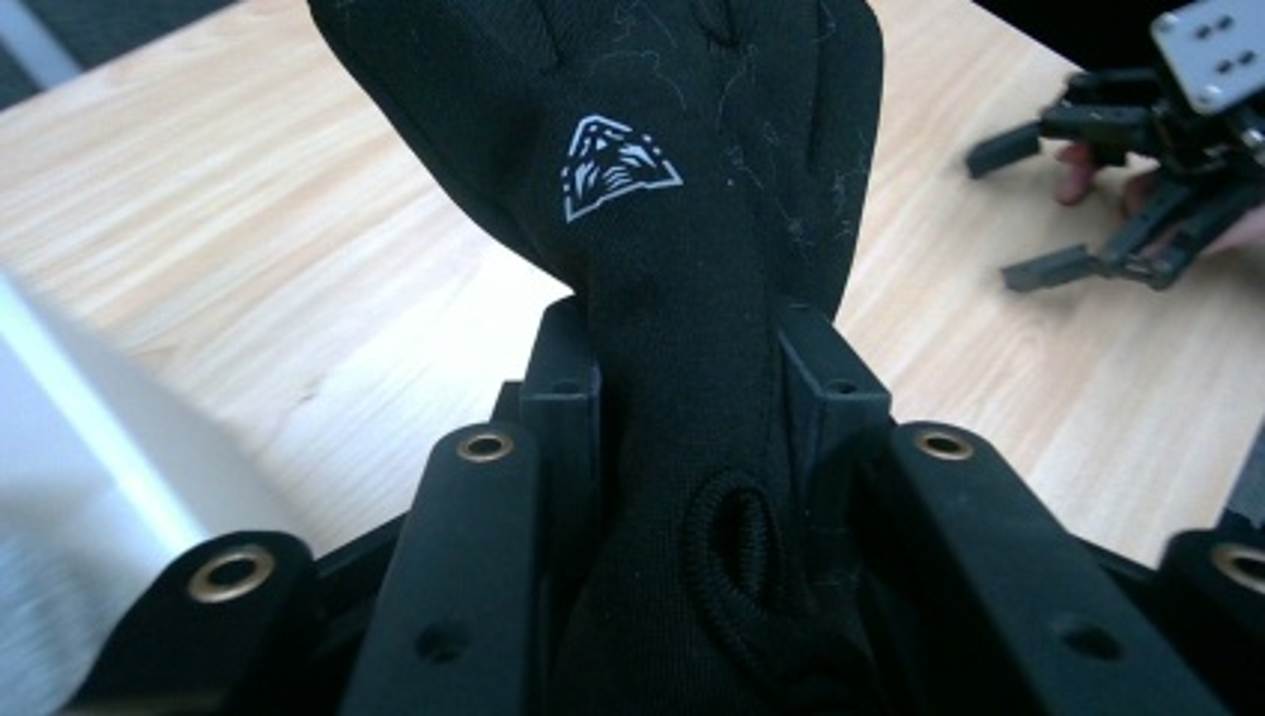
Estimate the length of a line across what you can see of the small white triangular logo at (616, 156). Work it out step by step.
Real span ≈ 1.5 cm
Edges: (561, 175), (654, 143)
Span in pixels = √((654 − 561)² + (175 − 143)²) = 98 px
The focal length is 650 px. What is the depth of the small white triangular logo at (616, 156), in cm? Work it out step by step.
Distance = focal length × real span ÷ span in pixels = 650 × 1.5 ÷ 98 = 9.9 cm
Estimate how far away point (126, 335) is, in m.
0.302
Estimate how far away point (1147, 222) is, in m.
0.320
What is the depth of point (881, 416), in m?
0.084
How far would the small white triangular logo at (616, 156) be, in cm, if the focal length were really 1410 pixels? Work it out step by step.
Distance = focal length × real span ÷ span in pixels = 1410 × 1.5 ÷ 98 = 21.6 cm
